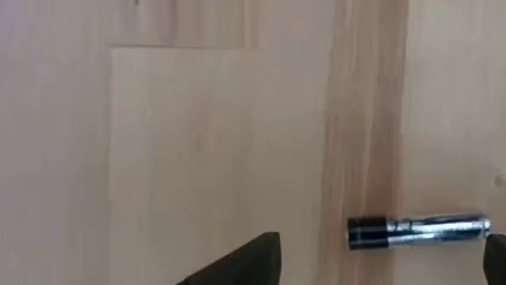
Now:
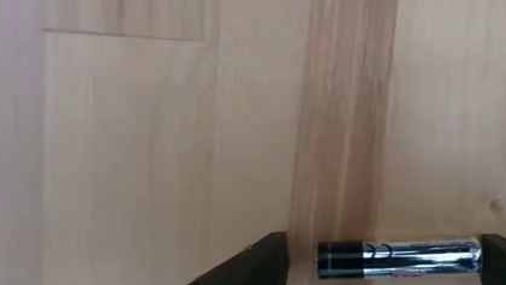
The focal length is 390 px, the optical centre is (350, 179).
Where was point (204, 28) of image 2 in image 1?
[245, 38]
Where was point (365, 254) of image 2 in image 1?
[389, 227]
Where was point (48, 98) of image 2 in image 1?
[113, 103]
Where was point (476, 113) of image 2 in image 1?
[479, 102]
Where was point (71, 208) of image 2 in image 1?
[133, 197]
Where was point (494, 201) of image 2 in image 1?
[498, 177]
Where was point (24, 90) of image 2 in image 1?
[93, 97]
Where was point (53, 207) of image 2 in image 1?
[118, 196]
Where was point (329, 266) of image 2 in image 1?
[359, 238]
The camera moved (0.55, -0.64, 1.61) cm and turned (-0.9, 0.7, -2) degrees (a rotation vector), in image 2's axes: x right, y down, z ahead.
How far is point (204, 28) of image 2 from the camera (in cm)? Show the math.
Match in image 1: (245, 38)
Lens distortion: small
Corrected for the turn = (245, 38) rotated by (0.9, -0.7, 2) degrees = (244, 27)
Shift in x = 244 - 204 = 40 px
Pixels from centre = 244 - 350 = -106 px
Depth = (focal length * move right - pixels from centre * move ahead) / shift = (390 * 0.55 - (-106) * 1.61) / 40 = (214.5 - (-170.66)) / 40 = 385.16 / 40 = 9.6 cm
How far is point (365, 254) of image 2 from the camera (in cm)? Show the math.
Match in image 1: (389, 227)
Lens distortion: small
Corrected for the turn = (389, 227) rotated by (0.9, -0.7, 2) degrees = (383, 222)
Shift in y = 222 - 254 = -32 px
Pixels from centre = 222 - 179 = 43 px
Depth = (focal length * move down - pixels from centre * move ahead) / shift = (390 * (-0.64) - 43 * 1.61) / (-32) = (-249.6 - 69.23) / (-32) = -318.83 / (-32) = 10.0 cm
